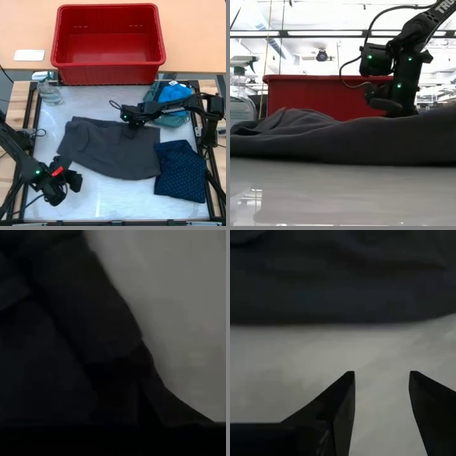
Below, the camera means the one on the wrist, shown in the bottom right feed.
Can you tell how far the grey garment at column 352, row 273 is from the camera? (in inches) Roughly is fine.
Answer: That's 9 in.
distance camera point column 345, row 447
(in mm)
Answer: Close to 81 mm.
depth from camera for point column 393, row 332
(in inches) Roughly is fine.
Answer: It's about 9 in away.
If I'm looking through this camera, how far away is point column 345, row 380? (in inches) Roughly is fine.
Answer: Its depth is about 4 in.
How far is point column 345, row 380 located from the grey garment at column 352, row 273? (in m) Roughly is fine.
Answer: Straight line: 0.16 m.
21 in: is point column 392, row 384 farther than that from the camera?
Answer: Nope.
